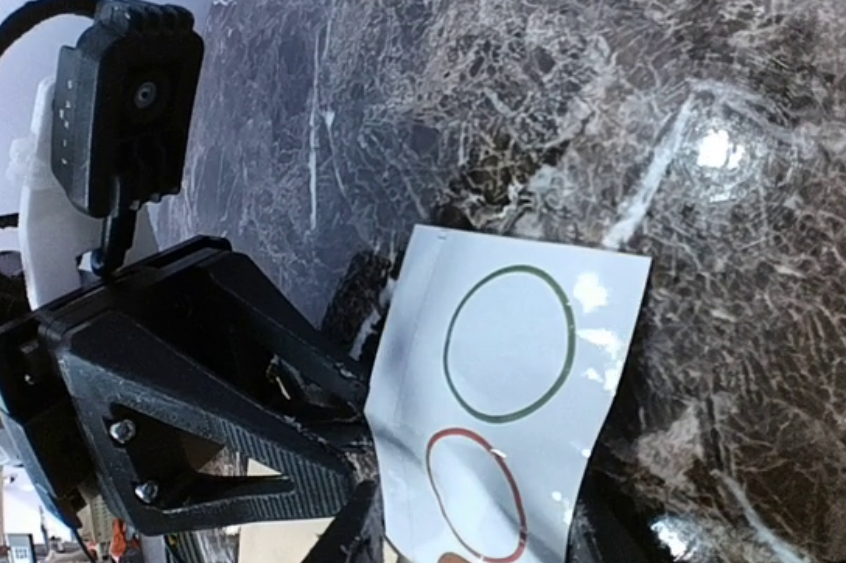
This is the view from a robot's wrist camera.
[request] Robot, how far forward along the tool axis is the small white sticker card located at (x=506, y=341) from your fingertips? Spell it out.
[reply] One inch
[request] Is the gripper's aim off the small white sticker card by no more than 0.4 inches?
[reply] No
